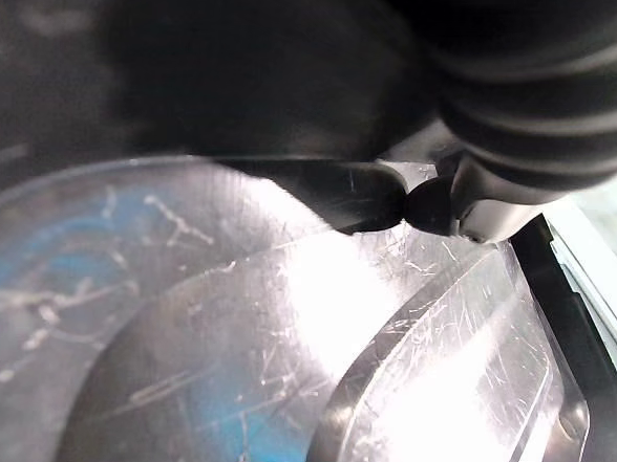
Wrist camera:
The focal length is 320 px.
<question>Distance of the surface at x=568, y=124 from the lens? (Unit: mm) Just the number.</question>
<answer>53</answer>
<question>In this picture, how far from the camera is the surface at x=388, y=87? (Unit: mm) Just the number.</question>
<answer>68</answer>
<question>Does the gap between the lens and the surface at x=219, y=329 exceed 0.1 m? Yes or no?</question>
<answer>no</answer>
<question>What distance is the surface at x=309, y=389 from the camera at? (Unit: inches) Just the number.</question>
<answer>3.1</answer>
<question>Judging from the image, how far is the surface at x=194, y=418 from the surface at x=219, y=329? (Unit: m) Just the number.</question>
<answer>0.017</answer>
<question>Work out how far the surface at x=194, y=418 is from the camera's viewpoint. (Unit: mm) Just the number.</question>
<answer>61</answer>
